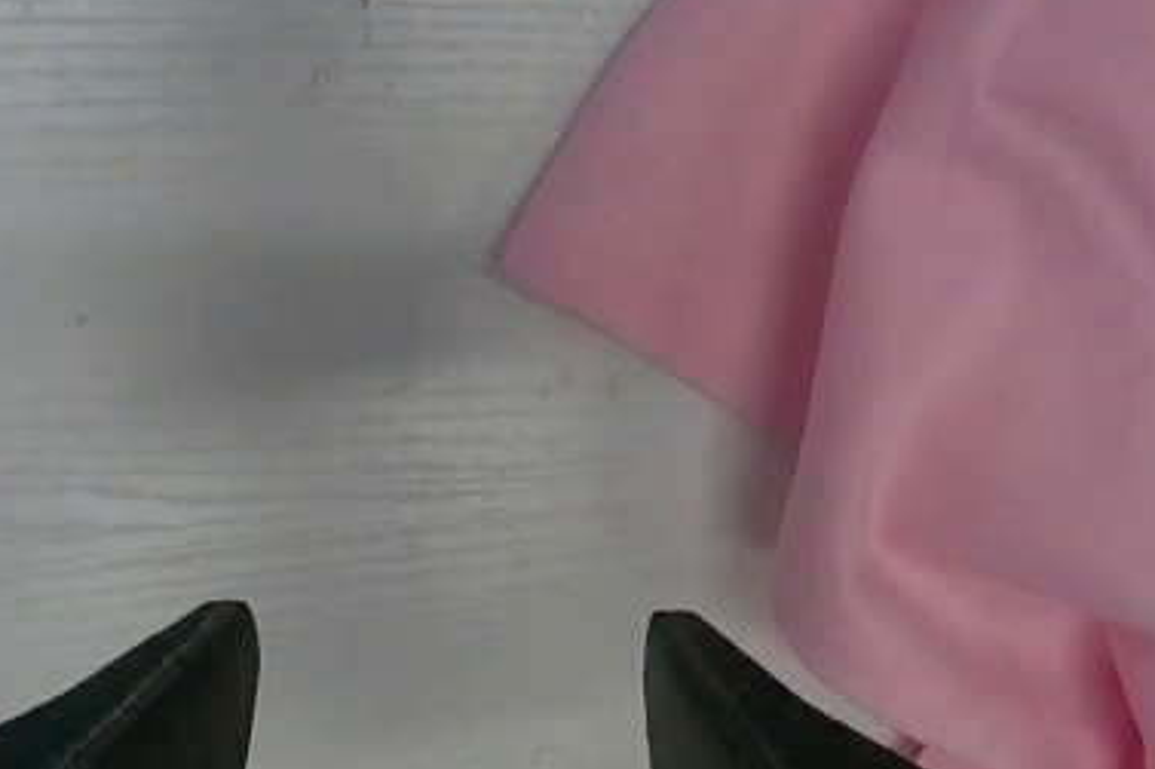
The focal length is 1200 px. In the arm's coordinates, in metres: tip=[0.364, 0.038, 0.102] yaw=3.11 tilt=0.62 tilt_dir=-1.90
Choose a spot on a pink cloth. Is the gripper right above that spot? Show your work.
Pink cloth: pixel (1040, 166)
Going straight down, the gripper lands at: (376, 458)
Gap right in the picture ~ 0.104 m
Gap up in the picture ~ 0.054 m
Picture right, in the arm's axes = (cos(yaw), sin(yaw)) = (cos(3.11), sin(3.11)) = (-1.000, 0.032)
Picture up, in the arm's axes = (-sin(yaw), cos(yaw)) = (-0.032, -1.000)
Move = gap right * picture right + gap up * picture up = 0.104 * (-1.000, 0.032) + 0.054 * (-0.032, -1.000) = (-0.106, -0.051) m
Target = tip + move = (0.364, 0.038) + (-0.106, -0.051) = (0.258, -0.013) m
Distance to move = sqrt((-0.106)**2 + (-0.051)**2) = 0.118 m
Lined up (within 0.02 m)? 0.118 >= 0.02, so no
